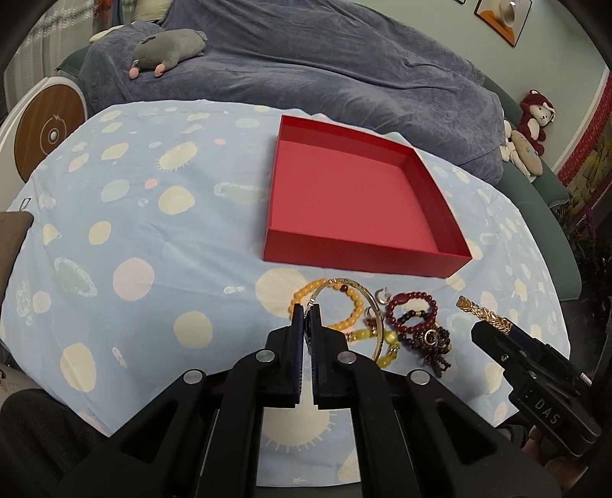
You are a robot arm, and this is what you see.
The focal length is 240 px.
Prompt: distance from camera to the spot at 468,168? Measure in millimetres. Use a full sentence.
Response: The distance from the camera to the spot at 468,168 is 930 mm.

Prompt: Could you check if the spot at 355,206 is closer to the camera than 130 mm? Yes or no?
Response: No.

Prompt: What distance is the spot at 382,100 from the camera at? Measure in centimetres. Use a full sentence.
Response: Measured from the camera, the spot at 382,100 is 82.9 cm away.

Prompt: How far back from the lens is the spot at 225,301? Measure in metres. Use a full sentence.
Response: Relative to the camera, the spot at 225,301 sits at a depth of 0.192 m.

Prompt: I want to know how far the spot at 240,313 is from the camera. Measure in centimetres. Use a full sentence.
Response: Seen from the camera, the spot at 240,313 lies at a depth of 19.0 cm.

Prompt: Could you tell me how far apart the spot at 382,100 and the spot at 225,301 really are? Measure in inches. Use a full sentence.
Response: From the spot at 382,100 to the spot at 225,301 it is 39.8 in.

